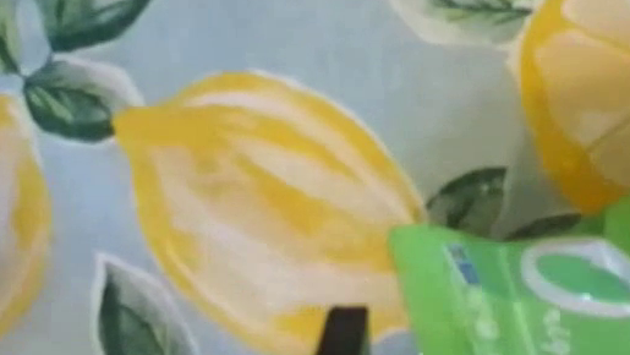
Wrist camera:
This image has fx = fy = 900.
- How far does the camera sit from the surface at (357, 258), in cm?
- ~22.6cm
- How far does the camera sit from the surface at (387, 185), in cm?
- ~22.0cm
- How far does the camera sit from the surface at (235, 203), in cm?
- ~23.7cm
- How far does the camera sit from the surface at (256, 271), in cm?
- ~23.7cm
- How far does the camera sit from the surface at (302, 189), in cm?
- ~22.9cm
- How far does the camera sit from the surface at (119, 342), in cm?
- ~25.6cm
